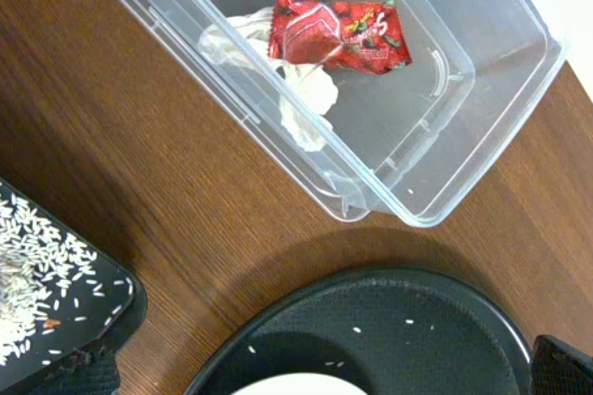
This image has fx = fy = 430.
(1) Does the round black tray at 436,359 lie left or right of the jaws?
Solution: Should be right.
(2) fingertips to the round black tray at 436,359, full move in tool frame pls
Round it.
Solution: You'd move 10 cm right, 21 cm down and 21 cm forward.
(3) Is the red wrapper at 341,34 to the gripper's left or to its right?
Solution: I'd say right.
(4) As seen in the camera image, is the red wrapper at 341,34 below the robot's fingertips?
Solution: No.
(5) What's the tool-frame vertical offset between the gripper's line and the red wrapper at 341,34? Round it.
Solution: You need 5 cm up.
